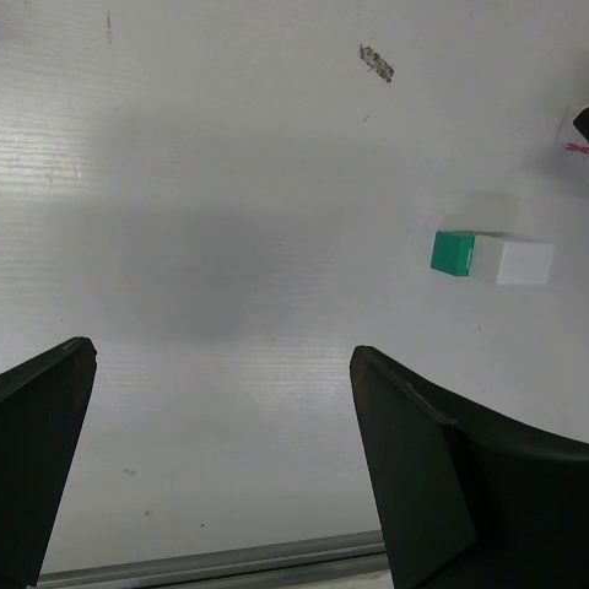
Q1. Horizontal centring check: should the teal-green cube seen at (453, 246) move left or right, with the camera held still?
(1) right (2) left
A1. 2

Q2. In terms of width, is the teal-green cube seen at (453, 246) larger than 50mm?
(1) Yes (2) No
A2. 2

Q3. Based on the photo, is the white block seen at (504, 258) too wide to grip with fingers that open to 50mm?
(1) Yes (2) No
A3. 2

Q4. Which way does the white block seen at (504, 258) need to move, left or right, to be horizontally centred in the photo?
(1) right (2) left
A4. 2

